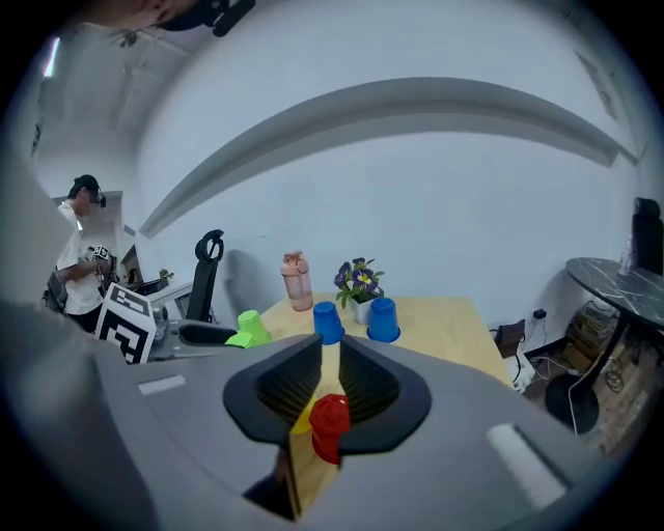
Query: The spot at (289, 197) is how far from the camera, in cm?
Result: 71.9 centimetres
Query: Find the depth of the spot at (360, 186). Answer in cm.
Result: 61.7 centimetres
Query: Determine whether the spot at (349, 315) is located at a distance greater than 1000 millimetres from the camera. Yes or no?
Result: no
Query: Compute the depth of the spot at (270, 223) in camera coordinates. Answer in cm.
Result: 78.7 centimetres
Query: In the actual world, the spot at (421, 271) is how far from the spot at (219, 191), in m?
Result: 1.258 metres
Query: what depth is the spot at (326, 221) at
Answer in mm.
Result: 699 millimetres
